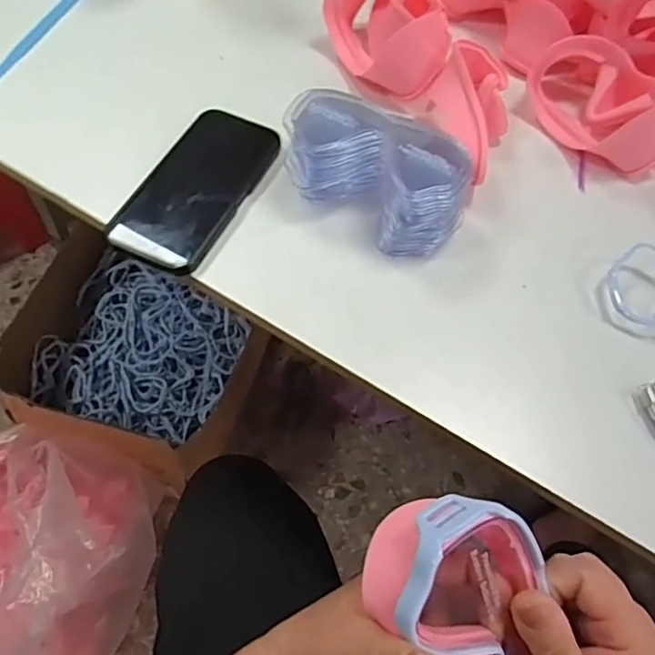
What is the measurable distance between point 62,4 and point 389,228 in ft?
1.434

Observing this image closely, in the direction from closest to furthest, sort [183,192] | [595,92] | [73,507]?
1. [183,192]
2. [595,92]
3. [73,507]

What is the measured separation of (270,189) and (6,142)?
0.237 m

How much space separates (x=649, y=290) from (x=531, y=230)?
103mm

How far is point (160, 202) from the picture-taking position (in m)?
0.489

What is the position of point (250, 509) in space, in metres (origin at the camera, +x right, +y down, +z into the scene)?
(-0.084, 0.200, 0.664)

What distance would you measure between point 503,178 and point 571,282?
0.116 metres

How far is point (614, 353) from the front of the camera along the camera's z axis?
0.446m

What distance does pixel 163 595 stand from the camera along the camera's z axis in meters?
0.608

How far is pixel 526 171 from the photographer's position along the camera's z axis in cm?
54.5

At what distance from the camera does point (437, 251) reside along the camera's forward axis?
485 millimetres

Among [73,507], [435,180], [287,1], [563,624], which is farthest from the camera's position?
[73,507]

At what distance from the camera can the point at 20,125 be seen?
53.8cm

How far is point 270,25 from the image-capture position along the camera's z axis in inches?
24.92

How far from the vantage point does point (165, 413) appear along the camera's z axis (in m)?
1.087

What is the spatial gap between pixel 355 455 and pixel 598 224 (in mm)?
798

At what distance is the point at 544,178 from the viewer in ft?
1.780

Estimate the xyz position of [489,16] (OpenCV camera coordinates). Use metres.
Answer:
(0.174, -0.332, 0.647)

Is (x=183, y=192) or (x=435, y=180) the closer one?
(x=435, y=180)

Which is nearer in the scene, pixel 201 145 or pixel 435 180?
pixel 435 180

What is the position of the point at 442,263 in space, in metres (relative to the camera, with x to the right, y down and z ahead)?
(0.092, -0.051, 0.485)

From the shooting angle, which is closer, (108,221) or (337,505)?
(108,221)

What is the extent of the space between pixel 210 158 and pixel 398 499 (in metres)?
0.857
